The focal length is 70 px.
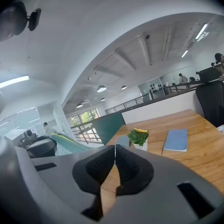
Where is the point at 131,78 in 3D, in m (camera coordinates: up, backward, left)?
(3.157, -5.656, -1.803)

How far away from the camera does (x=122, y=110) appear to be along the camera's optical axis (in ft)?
3.410

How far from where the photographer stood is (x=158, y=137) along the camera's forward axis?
440 millimetres

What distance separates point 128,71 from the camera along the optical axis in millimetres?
4866

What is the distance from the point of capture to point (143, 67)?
4812 millimetres

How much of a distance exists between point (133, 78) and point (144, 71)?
1179 mm

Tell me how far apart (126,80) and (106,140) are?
584.9 centimetres

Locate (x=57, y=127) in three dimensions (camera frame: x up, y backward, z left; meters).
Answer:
(-0.674, -2.418, 2.388)

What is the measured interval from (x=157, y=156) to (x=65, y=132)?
3.139 m

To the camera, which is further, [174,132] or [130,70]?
[130,70]

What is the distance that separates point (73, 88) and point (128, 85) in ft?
16.949

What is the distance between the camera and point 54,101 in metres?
2.209

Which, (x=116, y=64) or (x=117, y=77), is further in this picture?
(x=117, y=77)

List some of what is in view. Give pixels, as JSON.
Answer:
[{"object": "pouch", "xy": [69, 142]}]

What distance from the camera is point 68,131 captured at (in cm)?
232.3

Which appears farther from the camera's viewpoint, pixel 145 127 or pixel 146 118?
pixel 146 118

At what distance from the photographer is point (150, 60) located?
3.941 meters

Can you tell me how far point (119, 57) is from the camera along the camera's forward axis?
2910 millimetres
